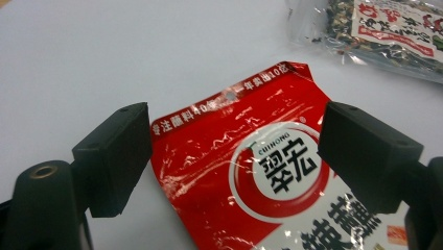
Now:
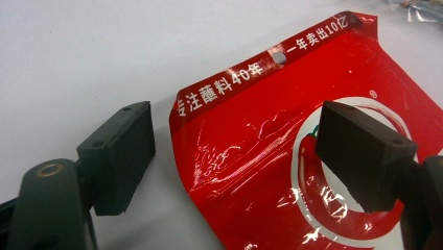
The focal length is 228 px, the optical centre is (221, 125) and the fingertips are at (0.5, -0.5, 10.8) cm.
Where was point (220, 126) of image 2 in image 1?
[184, 141]
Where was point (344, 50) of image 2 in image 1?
[283, 88]
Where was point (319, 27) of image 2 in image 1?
[263, 73]
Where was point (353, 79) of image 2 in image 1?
[288, 109]
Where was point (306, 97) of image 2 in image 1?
[249, 122]
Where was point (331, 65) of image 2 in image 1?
[272, 99]
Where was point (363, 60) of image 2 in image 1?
[298, 95]
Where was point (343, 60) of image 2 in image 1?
[282, 96]
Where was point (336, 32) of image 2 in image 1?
[278, 76]
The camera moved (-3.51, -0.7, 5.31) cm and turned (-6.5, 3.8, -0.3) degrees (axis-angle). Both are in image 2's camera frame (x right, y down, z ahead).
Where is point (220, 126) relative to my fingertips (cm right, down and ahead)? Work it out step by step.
In image 1: (184, 141)
Lens distortion: small
With the camera's turn undone = (184, 141) rotated by (6.5, -3.8, 0.3) degrees = (168, 115)
Shift in x = 168 - 220 = -52 px
Pixels from centre = 168 - 221 = -53 px
Depth = (focal length · move right - pixels from centre · move ahead) / shift = (228 · (-3.51) - (-53) · 5.31) / (-52) = (-800.28 - (-281.43)) / (-52) = -518.85 / (-52) = 10.0 cm
Right of the camera = (x - centre x) · depth / focal length = (220 - 221) · 10.0 / 228 = 0.0 cm
Down from the camera = (y - centre y) · depth / focal length = (126 - 125) · 10.0 / 228 = 0.0 cm
From the fingertips = (right, down, depth) - fingertips = (0.0, 0.0, 10.0) - (0.5, -0.5, 10.8) = (-0.5, 0.5, -0.8) cm
Would the fingertips close on that exact spot? yes
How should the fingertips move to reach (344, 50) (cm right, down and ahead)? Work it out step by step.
In image 1: (283, 88)
Lens distortion: small
With the camera's turn undone = (283, 88) rotated by (6.5, -3.8, 0.3) degrees = (269, 62)
Shift in x = 269 - 344 = -75 px
Pixels from centre = 269 - 221 = 48 px
Depth = (focal length · move right - pixels from centre · move ahead) / shift = (228 · (-3.51) - 48 · 5.31) / (-75) = (-800.28 - 254.88) / (-75) = -1055.16 / (-75) = 14.1 cm
Right of the camera = (x - centre x) · depth / focal length = (344 - 221) · 14.1 / 228 = 7.6 cm
Down from the camera = (y - centre y) · depth / focal length = (50 - 125) · 14.1 / 228 = -4.6 cm
From the fingertips = (right, down, depth) - fingertips = (7.6, -4.6, 14.1) - (0.5, -0.5, 10.8) = (7.1, -4.1, 3.3) cm
Would the fingertips close on that exact spot? no
